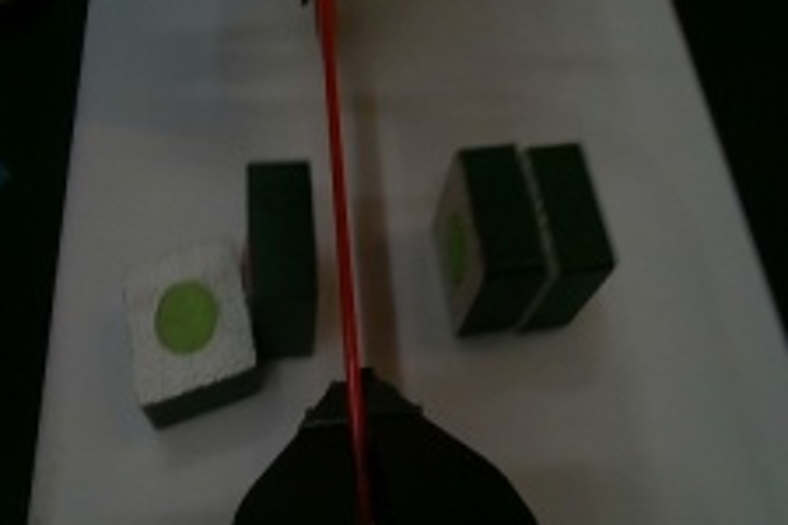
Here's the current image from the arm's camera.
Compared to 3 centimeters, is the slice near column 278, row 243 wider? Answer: nope
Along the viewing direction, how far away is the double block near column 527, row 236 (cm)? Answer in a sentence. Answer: The distance between the lens and the double block near column 527, row 236 is 16.1 centimeters.
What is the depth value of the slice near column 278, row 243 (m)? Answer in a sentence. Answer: Looking through the camera, the slice near column 278, row 243 is about 0.154 meters away.
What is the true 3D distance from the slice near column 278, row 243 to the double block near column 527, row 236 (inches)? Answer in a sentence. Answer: The distance separating the slice near column 278, row 243 and the double block near column 527, row 236 is roughly 2.9 inches.
